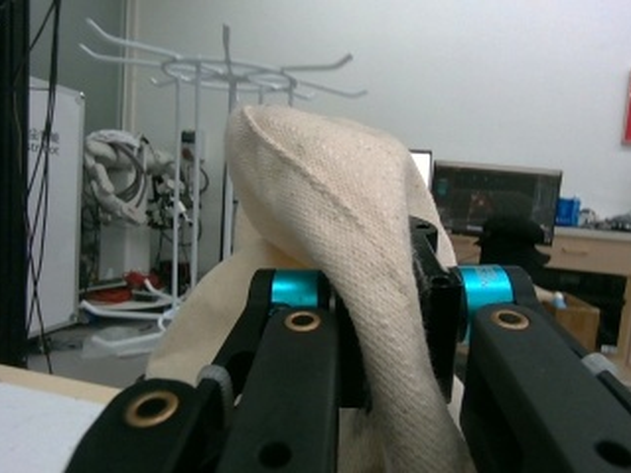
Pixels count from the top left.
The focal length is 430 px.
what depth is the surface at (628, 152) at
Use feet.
8.9 feet
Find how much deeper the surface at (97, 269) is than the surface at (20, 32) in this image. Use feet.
5.6 feet
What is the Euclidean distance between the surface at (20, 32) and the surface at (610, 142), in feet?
10.4 feet
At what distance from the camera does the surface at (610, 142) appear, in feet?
9.0 feet
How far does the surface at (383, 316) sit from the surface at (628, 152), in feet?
11.1 feet
